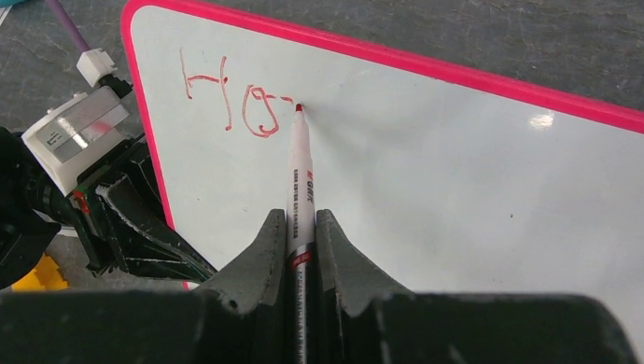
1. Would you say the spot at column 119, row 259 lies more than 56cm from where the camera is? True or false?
false
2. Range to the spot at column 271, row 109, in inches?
I'd say 7.7in.
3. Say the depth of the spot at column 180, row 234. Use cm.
The camera is 30.5cm from the spot at column 180, row 234.
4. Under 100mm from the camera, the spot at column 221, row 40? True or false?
false
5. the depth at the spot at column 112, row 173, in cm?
Approximately 27.1cm.
